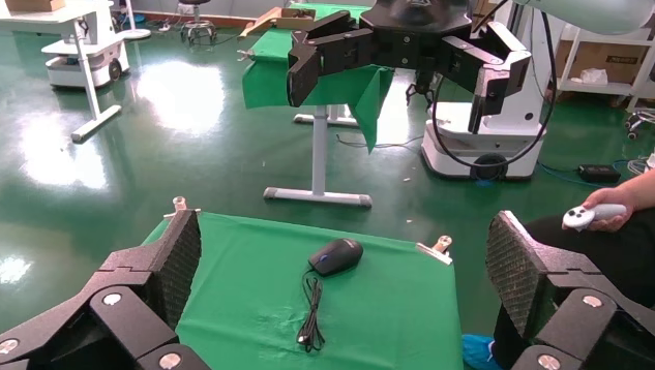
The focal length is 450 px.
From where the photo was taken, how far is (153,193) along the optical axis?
2.10 meters

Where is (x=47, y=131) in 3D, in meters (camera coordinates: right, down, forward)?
(-1.636, -0.310, 2.583)

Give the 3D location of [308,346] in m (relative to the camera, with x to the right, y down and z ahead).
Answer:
(-0.028, 0.242, 0.662)

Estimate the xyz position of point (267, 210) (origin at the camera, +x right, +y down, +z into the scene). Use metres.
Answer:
(-0.270, 0.115, 2.017)

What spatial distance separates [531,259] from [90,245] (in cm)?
194.4

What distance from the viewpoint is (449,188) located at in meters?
2.23

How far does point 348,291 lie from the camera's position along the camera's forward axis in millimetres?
765

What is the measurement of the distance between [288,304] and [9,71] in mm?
3711

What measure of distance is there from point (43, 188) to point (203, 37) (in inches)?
105.26

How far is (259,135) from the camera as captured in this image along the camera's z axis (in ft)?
8.70

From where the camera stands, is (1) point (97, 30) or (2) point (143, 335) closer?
(2) point (143, 335)

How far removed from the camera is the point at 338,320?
71.5cm

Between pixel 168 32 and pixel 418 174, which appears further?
pixel 168 32

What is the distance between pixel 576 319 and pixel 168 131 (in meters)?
2.76

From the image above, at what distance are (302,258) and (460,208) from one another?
141.0 cm

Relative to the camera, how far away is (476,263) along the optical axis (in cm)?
175.9

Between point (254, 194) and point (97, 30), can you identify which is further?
point (97, 30)

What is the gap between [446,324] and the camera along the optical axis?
0.72 m

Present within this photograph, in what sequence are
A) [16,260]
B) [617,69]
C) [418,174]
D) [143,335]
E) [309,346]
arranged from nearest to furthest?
[143,335], [309,346], [16,260], [418,174], [617,69]

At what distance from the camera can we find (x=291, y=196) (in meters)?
2.07

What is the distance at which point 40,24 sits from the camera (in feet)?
7.17

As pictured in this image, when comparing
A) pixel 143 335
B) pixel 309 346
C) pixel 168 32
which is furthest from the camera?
pixel 168 32

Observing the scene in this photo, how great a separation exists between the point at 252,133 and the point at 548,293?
263.6 centimetres
